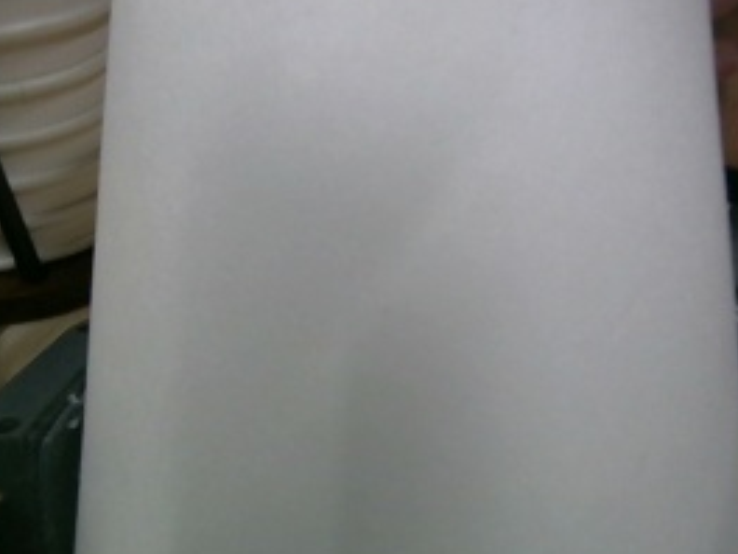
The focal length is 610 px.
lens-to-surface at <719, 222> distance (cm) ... 6.7
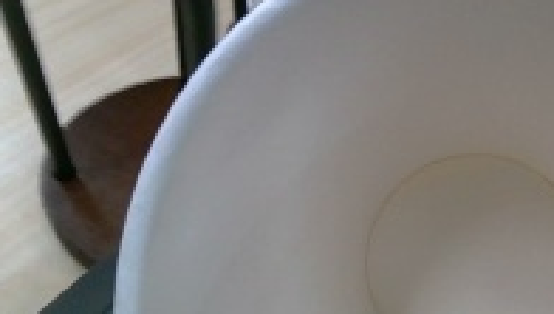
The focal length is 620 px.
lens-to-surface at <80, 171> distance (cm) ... 23.8
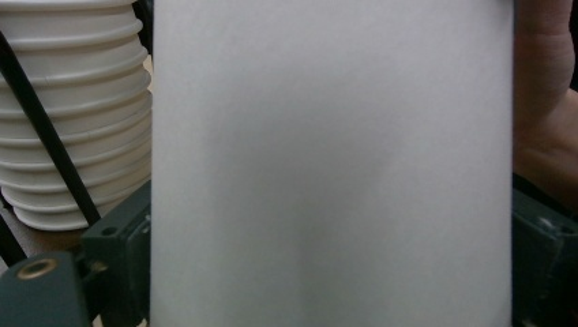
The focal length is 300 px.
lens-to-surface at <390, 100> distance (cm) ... 4.6
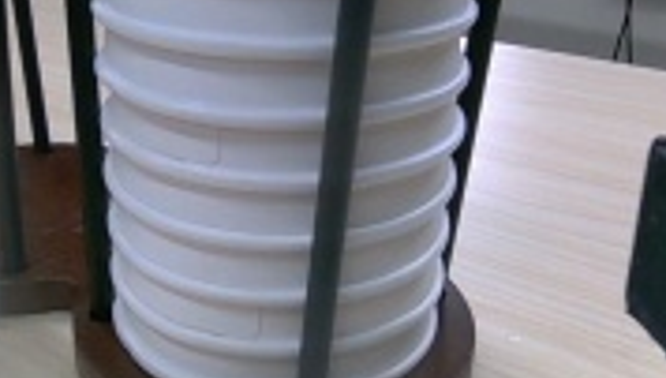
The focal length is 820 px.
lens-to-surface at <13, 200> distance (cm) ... 22.0
